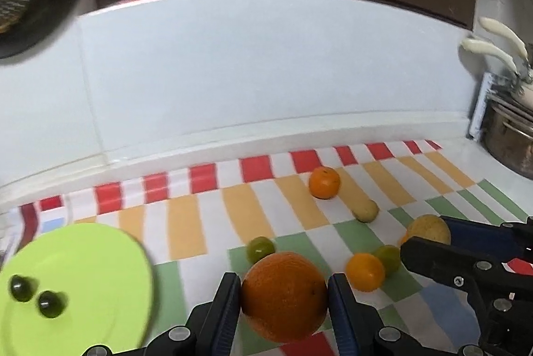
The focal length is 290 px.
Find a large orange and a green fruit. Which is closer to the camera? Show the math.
Large orange: at (283, 290), depth ≈ 11.2 cm
Green fruit: at (254, 250), depth ≈ 25.6 cm
Depths: 11.2 < 25.6
Closer: large orange
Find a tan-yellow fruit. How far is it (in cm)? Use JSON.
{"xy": [365, 212], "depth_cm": 31.1}
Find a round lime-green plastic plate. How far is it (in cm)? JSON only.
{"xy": [95, 265], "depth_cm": 24.2}
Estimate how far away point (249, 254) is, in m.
0.259
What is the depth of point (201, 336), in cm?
8.0
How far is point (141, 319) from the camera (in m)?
0.194
